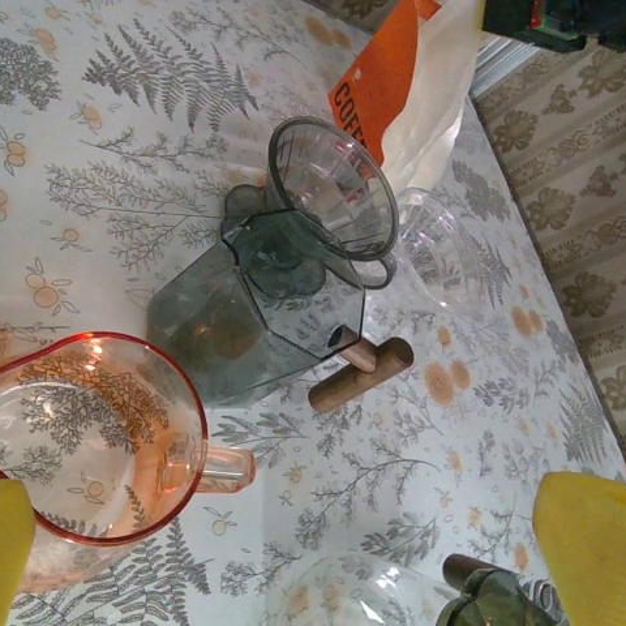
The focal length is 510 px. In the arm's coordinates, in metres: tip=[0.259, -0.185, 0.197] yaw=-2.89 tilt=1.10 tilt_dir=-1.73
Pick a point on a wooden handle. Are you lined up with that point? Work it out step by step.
Wooden handle: at (365, 377)
Where the gripper would land if it went straight down: (99, 540)
Offset right in the picture ≈ 0.149 m
Offset up in the picture ≈ 0.095 m
Picture right, in the arm's axes = (cos(yaw), sin(yaw)) = (cos(-2.89), sin(-2.89)) = (-0.969, -0.249)
Picture up, in the arm's axes = (-sin(yaw), cos(yaw)) = (0.249, -0.969)
Move = offset right × picture right + offset up × picture up = 0.149 × (-0.969, -0.249) + 0.095 × (0.249, -0.969) = (-0.121, -0.129) m
Goal = tip + move = (0.259, -0.185) + (-0.121, -0.129) = (0.138, -0.314) m
Distance to move = √((-0.121)² + (-0.129)²) = 0.177 m
Lined up (within 0.02 m)? 0.177 ≥ 0.02, so no
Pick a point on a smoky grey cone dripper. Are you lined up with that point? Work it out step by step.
Smoky grey cone dripper: at (330, 189)
Where the gripper would land if it went straight down: (99, 540)
Offset right in the picture ≈ 0.143 m
Offset up in the picture ≈ 0.243 m
Picture right, in the arm's axes = (cos(yaw), sin(yaw)) = (cos(-2.89), sin(-2.89)) = (-0.969, -0.249)
Picture up, in the arm's axes = (-sin(yaw), cos(yaw)) = (0.249, -0.969)
Move = offset right × picture right + offset up × picture up = 0.143 × (-0.969, -0.249) + 0.243 × (0.249, -0.969) = (-0.078, -0.271) m
Goal = tip + move = (0.259, -0.185) + (-0.078, -0.271) = (0.181, -0.456) m
Distance to move = √((-0.078)² + (-0.271)²) = 0.282 m
Lined up (within 0.02 m)? 0.282 ≥ 0.02, so no
